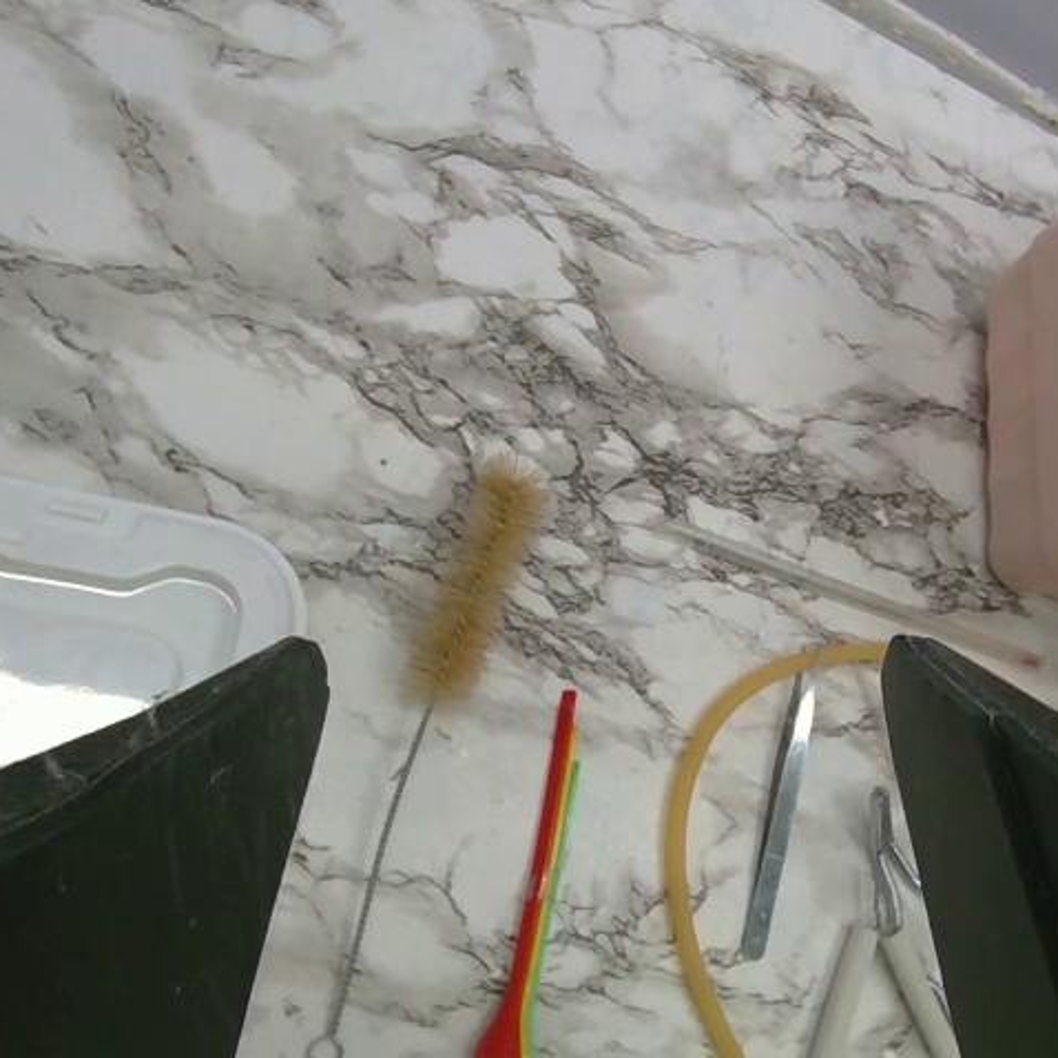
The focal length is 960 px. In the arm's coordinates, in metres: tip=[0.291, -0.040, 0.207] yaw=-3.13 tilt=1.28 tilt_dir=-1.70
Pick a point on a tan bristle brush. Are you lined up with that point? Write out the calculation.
Tan bristle brush: at (512, 494)
Spot straight below the gripper: (384, 794)
Offset right in the image ≈ 0.034 m
Offset up in the image ≈ 0.109 m
Image right, in the arm's axes = (cos(yaw), sin(yaw)) = (cos(-3.13), sin(-3.13)) = (-1.000, -0.012)
Image up, in the arm's axes = (-sin(yaw), cos(yaw)) = (0.012, -1.000)
Move = offset right × image right + offset up × image up = 0.034 × (-1.000, -0.012) + 0.109 × (0.012, -1.000) = (-0.033, -0.109) m
New position = tip + move = (0.291, -0.040) + (-0.033, -0.109) = (0.258, -0.149) m
Length of the move = √((-0.033)² + (-0.109)²) = 0.114 m
Lined up (within 0.02 m)? 0.114 ≥ 0.02, so no
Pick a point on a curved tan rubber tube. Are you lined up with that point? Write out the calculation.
Curved tan rubber tube: at (851, 654)
Spot straight below the gripper: (384, 794)
Offset right in the image ≈ 0.185 m
Offset up in the image ≈ 0.064 m
Image right, in the arm's axes = (cos(yaw), sin(yaw)) = (cos(-3.13), sin(-3.13)) = (-1.000, -0.012)
Image up, in the arm's axes = (-sin(yaw), cos(yaw)) = (0.012, -1.000)
Move = offset right × image right + offset up × image up = 0.185 × (-1.000, -0.012) + 0.064 × (0.012, -1.000) = (-0.184, -0.066) m
New position = tip + move = (0.291, -0.040) + (-0.184, -0.066) = (0.107, -0.106) m
Length of the move = √((-0.184)² + (-0.066)²) = 0.195 m
Lined up (within 0.02 m)? 0.195 ≥ 0.02, so no
